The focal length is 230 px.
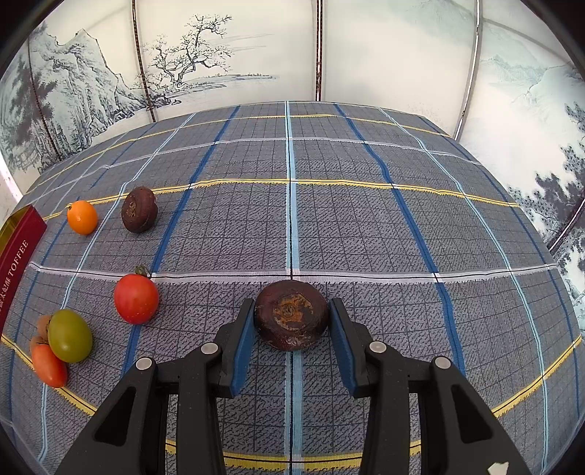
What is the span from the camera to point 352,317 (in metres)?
0.124

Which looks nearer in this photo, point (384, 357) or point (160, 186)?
point (384, 357)

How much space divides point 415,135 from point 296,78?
1.140 ft

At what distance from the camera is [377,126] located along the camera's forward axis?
12.75 inches

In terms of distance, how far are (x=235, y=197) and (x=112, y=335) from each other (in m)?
0.155

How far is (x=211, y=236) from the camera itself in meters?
0.166

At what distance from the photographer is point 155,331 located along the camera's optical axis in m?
0.116

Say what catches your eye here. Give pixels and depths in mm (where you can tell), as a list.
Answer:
- dark brown round fruit (290, 314): 105 mm
- green tomato (69, 335)
- long red tomato (48, 359)

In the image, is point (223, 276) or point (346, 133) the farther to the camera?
point (346, 133)

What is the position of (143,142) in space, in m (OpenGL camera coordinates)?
(-0.282, 0.201, -0.326)

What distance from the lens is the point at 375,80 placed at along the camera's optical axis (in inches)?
17.49

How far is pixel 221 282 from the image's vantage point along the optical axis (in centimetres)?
14.0

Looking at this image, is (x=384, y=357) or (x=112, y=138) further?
(x=112, y=138)

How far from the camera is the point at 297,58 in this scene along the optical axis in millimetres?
415

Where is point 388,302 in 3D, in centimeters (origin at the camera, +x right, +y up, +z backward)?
(6.1, -3.4, -12.9)

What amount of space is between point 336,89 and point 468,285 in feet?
1.849

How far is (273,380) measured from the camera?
0.102 m

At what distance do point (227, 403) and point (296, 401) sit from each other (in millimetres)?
35
